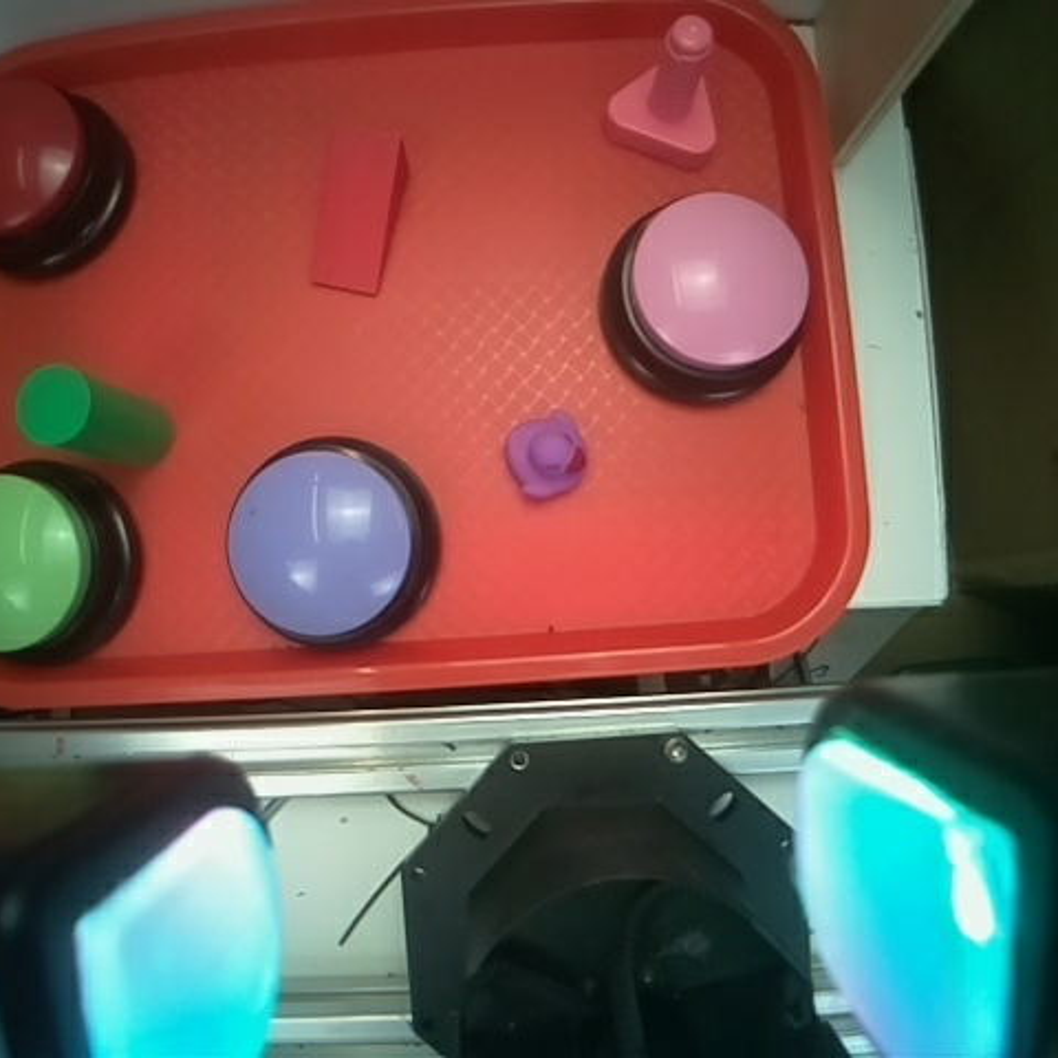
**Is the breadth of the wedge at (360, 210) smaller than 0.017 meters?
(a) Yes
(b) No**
b

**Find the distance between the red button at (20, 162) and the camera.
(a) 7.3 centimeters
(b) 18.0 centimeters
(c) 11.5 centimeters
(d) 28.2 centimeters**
d

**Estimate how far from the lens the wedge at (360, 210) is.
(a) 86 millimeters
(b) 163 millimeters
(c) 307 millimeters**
c

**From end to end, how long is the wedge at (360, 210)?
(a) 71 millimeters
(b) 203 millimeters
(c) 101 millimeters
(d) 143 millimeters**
a

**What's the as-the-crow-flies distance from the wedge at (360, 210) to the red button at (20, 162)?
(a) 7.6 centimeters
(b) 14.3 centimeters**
b

